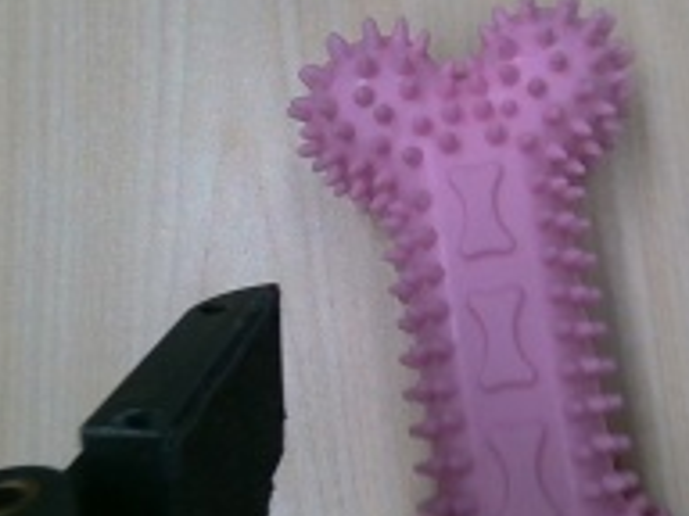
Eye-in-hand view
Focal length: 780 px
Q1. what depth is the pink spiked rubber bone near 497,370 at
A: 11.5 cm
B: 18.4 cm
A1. A

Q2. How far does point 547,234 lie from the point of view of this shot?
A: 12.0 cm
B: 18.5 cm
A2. A

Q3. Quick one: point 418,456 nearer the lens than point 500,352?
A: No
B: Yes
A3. A

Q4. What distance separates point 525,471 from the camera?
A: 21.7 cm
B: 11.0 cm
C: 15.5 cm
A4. B

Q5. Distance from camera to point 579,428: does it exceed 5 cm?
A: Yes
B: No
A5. A

